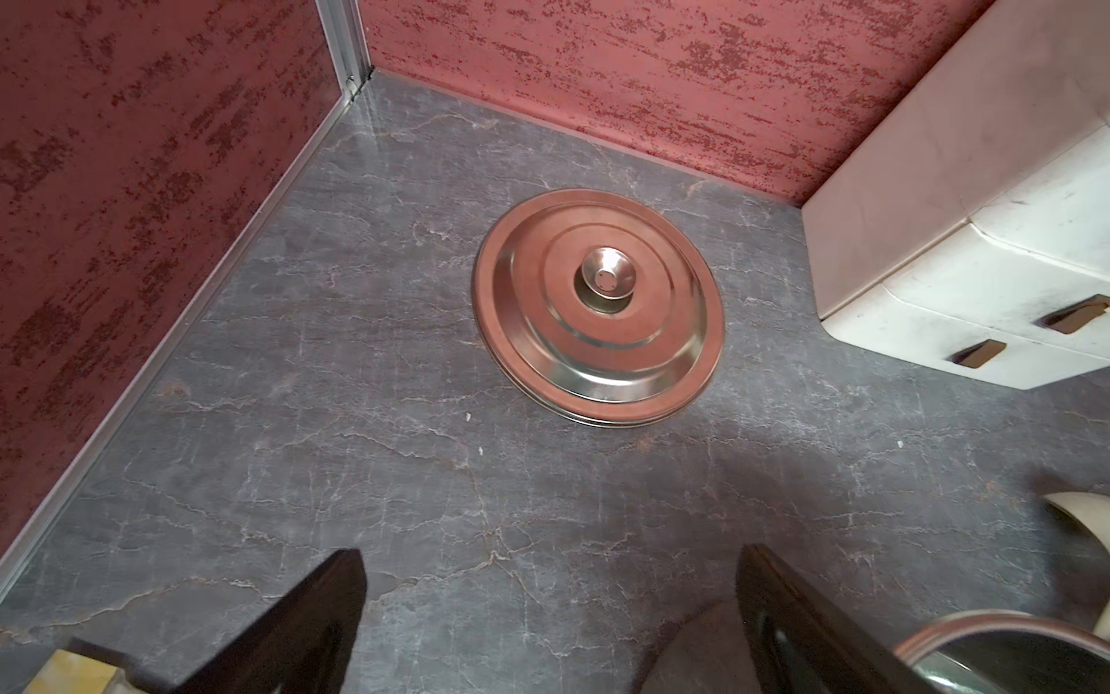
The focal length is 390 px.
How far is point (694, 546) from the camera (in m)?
0.317
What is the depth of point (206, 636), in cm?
24.5
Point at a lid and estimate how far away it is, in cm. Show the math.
Location: (599, 314)
Endpoints: (483, 245), (713, 369)
Apparent size = √((713 - 483)² + (369 - 245)²) = 261 px
Real size ≈ 25.9 cm
Depth = focal length · real size / apparent size = 390 · 25.9 / 261 = 38.7 cm
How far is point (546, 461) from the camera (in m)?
0.326
